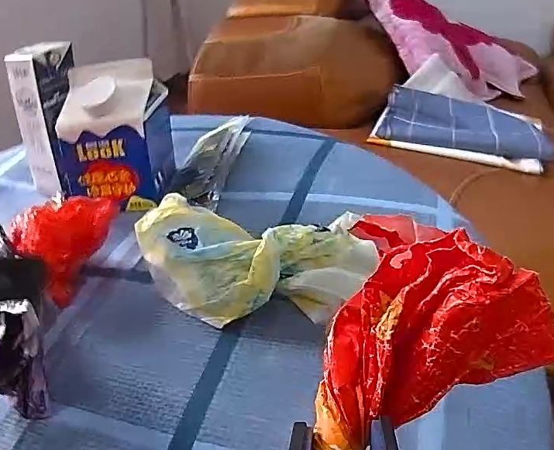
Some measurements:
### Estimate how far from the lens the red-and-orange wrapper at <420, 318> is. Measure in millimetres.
114 millimetres

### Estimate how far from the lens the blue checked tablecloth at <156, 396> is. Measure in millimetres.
215 millimetres

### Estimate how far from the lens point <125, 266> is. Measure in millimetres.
304 millimetres

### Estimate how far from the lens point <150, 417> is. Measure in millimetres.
205 millimetres

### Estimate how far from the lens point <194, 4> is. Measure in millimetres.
2479 millimetres

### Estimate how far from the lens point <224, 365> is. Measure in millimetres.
229 millimetres

